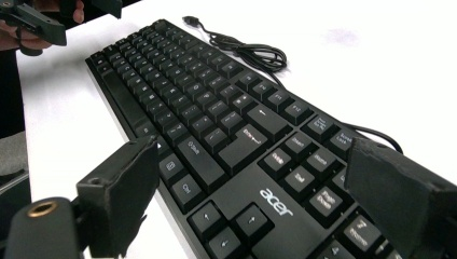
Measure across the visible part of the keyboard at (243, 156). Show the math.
Physical size: about 12.9 cm
Edges: (165, 201), (323, 112)
Size in pixels = sqrt((323 - 165)^2 + (201 - 112)^2) = 181 px
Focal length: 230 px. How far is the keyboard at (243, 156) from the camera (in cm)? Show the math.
Distance = focal length * physical size / size in pixels = 230 * 12.9 / 181 = 16.4 cm
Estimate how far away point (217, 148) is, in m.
0.171
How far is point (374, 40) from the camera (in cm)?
24.6
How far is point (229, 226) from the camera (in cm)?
13.6
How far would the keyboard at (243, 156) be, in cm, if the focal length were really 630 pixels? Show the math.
Distance = focal length * physical size / size in pixels = 630 * 12.9 / 181 = 44.9 cm
